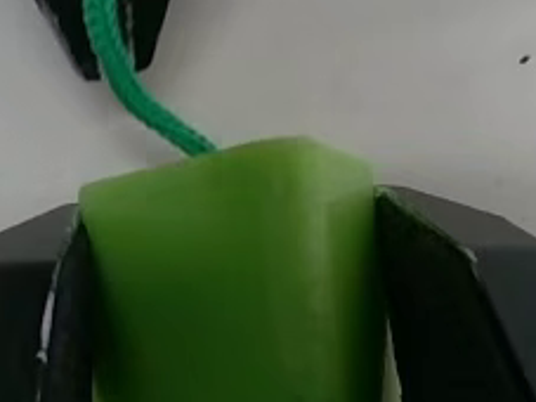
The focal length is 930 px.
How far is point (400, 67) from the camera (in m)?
0.102
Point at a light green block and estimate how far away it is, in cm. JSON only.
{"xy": [232, 308], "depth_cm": 8.1}
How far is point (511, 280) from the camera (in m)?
0.070
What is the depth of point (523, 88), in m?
0.102
